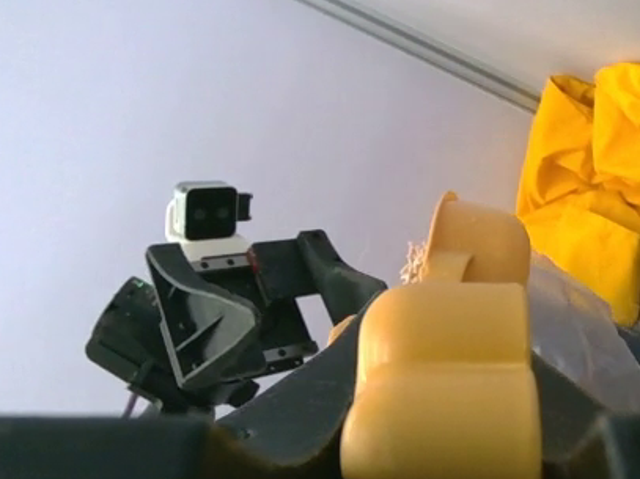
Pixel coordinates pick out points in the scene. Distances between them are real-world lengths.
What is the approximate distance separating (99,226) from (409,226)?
42.4cm

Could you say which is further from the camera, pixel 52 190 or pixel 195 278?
pixel 52 190

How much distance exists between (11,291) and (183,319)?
598mm

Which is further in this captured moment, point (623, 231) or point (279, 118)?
point (279, 118)

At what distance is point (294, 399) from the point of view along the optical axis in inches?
3.57

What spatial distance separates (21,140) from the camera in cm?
98.6

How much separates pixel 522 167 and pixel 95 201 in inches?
23.99

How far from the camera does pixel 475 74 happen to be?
3.245 ft

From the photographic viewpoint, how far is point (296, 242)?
0.550 metres

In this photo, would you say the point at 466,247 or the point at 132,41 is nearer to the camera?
the point at 466,247

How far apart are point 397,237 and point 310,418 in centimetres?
92.0

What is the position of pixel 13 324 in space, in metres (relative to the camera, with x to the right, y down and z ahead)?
(-0.393, 0.110, 0.979)

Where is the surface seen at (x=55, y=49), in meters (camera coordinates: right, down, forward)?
(-0.349, -0.259, 0.990)

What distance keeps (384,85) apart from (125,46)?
0.361m

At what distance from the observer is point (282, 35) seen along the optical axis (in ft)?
3.268

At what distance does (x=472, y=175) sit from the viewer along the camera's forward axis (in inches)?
39.43

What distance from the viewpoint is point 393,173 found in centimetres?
99.8

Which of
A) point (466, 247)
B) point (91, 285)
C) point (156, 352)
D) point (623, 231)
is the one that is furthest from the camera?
point (91, 285)

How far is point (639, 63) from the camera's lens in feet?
2.435

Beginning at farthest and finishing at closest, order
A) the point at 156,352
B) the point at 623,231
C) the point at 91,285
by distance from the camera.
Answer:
the point at 91,285
the point at 623,231
the point at 156,352

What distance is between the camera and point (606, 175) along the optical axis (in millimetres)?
867

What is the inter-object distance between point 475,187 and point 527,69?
0.623ft

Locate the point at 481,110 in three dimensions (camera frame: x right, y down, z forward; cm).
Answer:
(24.6, -19.6, 100.2)
